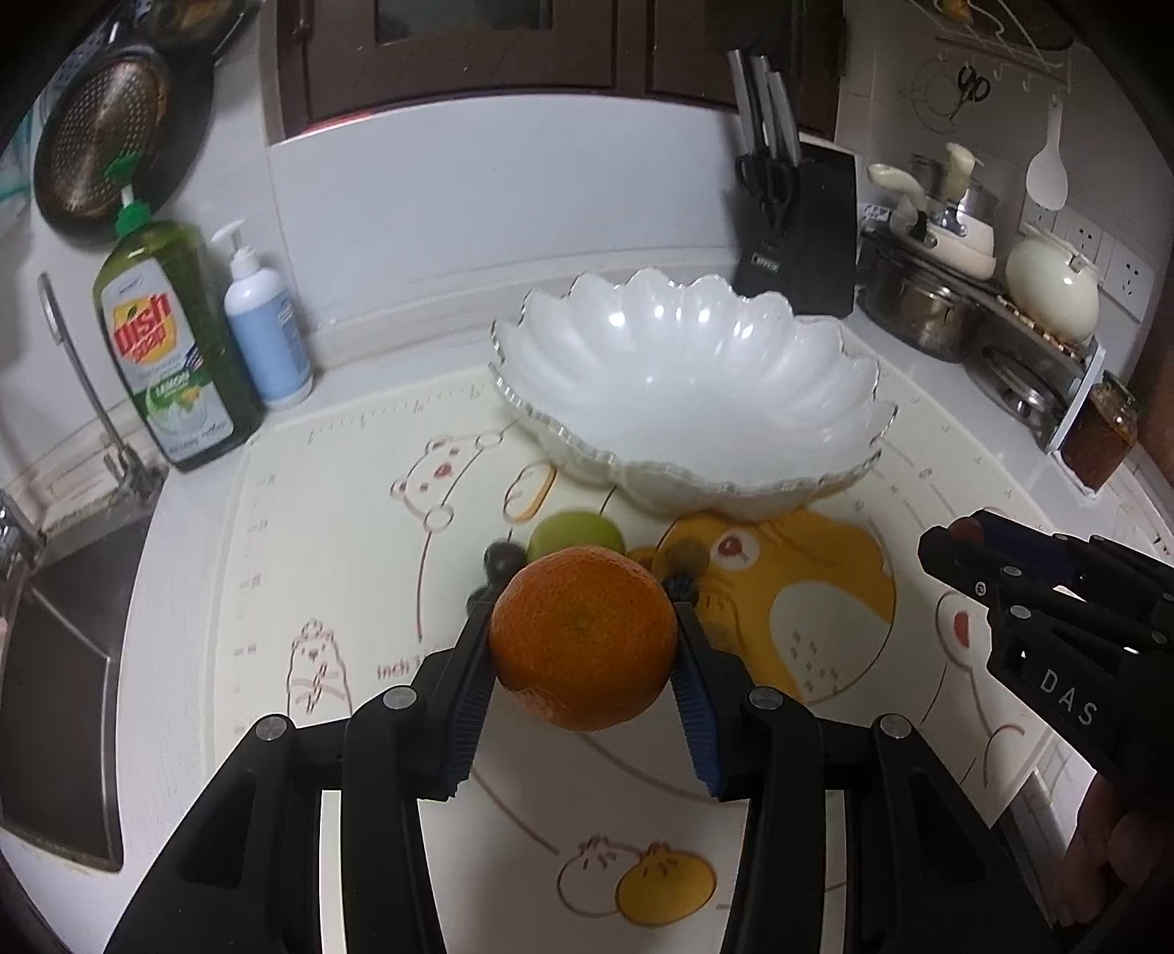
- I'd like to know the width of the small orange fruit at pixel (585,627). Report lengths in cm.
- Around 4.2 centimeters, I'd say.
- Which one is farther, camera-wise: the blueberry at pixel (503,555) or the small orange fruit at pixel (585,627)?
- Probably the blueberry.
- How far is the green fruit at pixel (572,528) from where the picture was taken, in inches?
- About 8.3 inches from the camera.
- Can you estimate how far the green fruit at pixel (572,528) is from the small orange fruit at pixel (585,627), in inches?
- Somewhere around 4.7 inches.
